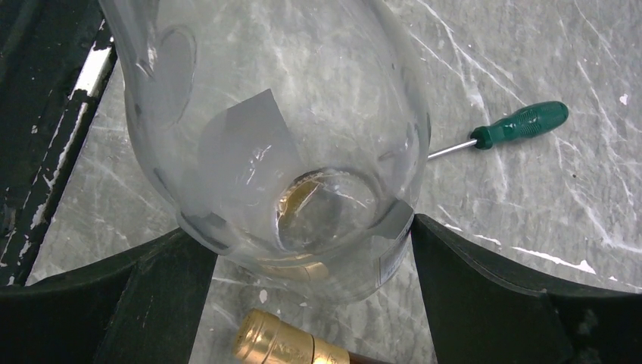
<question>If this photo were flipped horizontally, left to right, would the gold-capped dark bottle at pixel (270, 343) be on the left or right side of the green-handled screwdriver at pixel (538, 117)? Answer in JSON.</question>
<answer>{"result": "right"}</answer>
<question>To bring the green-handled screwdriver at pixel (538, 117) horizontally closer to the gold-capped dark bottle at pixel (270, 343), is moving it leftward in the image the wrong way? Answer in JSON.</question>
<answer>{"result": "no"}</answer>
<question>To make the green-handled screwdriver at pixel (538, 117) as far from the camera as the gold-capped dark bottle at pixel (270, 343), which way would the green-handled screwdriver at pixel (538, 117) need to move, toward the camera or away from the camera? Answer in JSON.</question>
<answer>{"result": "toward the camera"}</answer>
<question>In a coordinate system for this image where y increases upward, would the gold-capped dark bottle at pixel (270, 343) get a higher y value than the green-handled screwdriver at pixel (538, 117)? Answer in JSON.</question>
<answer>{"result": "no"}</answer>
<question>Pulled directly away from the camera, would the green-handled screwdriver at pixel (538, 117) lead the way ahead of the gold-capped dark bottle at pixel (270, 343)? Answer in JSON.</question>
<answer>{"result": "yes"}</answer>
